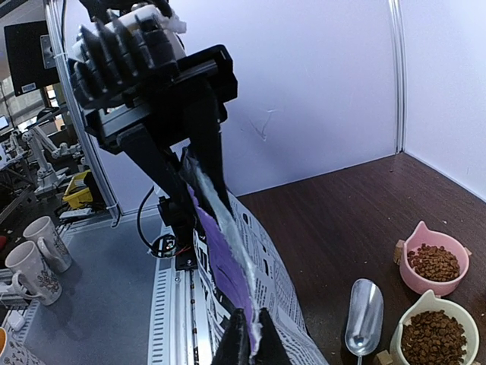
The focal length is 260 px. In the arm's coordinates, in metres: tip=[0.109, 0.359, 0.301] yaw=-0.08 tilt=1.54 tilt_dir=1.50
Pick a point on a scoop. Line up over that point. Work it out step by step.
Scoop: at (365, 317)
Where the gripper would land: below the picture
Offset right in the picture: about 0.127 m
Offset up in the picture: about 0.136 m
Picture right, in the arm's axes = (cos(yaw), sin(yaw)) = (cos(-0.08), sin(-0.08)) = (0.997, -0.080)
Picture up, in the arm's axes = (-sin(yaw), cos(yaw)) = (0.080, 0.997)
Move = offset right * picture right + offset up * picture up = 0.127 * (0.997, -0.080) + 0.136 * (0.080, 0.997) = (0.137, 0.125) m
Goal = tip + move = (0.109, 0.359) + (0.137, 0.125) = (0.246, 0.484) m
Length of the move = sqrt(0.137^2 + 0.125^2) = 0.185 m
Lined up before the move (within 0.02 m)? 0.185 >= 0.02, so no
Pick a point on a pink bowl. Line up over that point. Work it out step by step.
Pink bowl: at (422, 235)
Where the gripper would land: below the picture
Offset right in the picture: about 0.288 m
Offset up in the picture: about 0.255 m
Picture right, in the arm's axes = (cos(yaw), sin(yaw)) = (cos(-0.08), sin(-0.08)) = (0.997, -0.080)
Picture up, in the arm's axes = (-sin(yaw), cos(yaw)) = (0.080, 0.997)
Move = offset right * picture right + offset up * picture up = 0.288 * (0.997, -0.080) + 0.255 * (0.080, 0.997) = (0.308, 0.231) m
Goal = tip + move = (0.109, 0.359) + (0.308, 0.231) = (0.417, 0.590) m
Length of the move = sqrt(0.308^2 + 0.231^2) = 0.385 m
Lined up before the move (within 0.02 m)? 0.385 >= 0.02, so no
